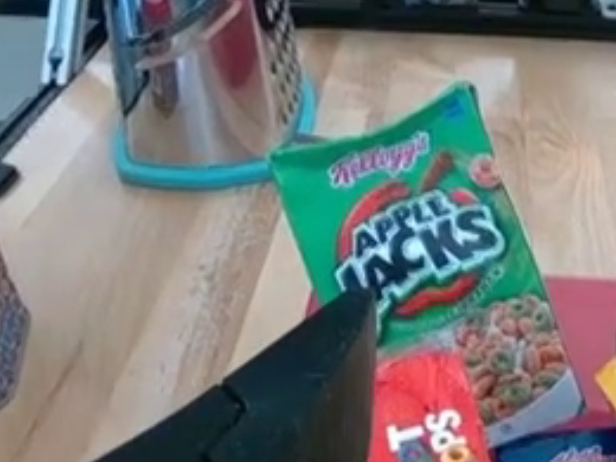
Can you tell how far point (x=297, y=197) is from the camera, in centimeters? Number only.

25.9

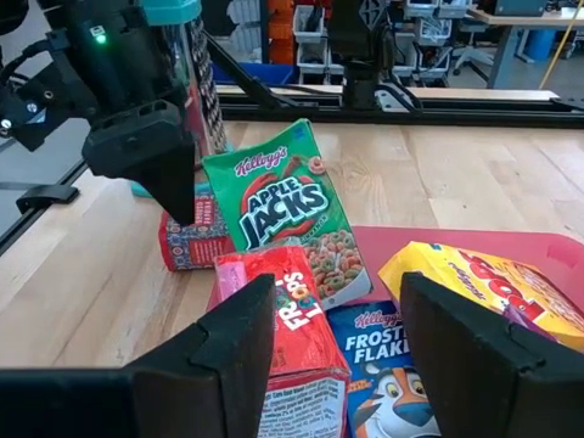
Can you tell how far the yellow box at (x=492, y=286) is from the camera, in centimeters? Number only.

22.9

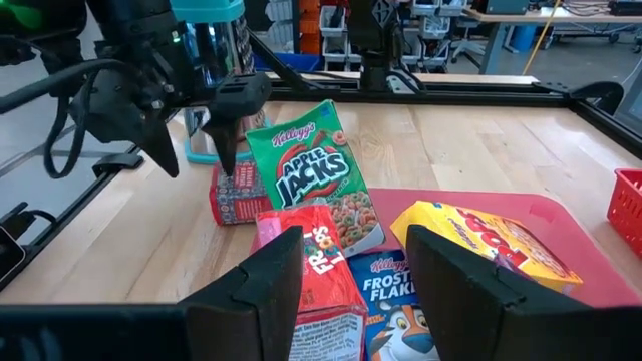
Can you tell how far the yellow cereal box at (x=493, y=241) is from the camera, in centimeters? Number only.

23.2

